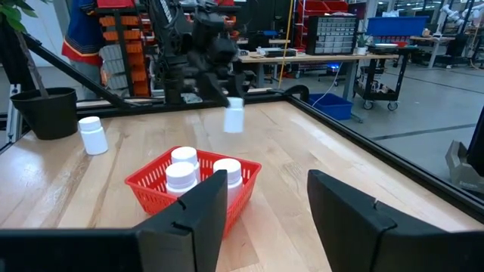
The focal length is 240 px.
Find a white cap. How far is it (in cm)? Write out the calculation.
Pixel: (180, 170)
Endpoints: (167, 177), (194, 172)
Size in the image = sqrt((194 - 167)^2 + (177 - 172)^2) = 27 px
Physical size: about 3.3 cm
Depth = focal length * physical size / size in the image = 240 * 3.3 / 27 = 29.3 cm
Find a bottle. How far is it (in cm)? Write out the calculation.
Pixel: (93, 135)
Endpoints: (87, 117), (98, 153)
Size in the image = sqrt((98 - 87)^2 + (153 - 117)^2) = 38 px
Physical size: about 7.4 cm
Depth = focal length * physical size / size in the image = 240 * 7.4 / 38 = 46.7 cm
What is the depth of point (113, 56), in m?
2.40
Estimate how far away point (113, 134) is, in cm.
57.4
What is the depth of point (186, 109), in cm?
72.8
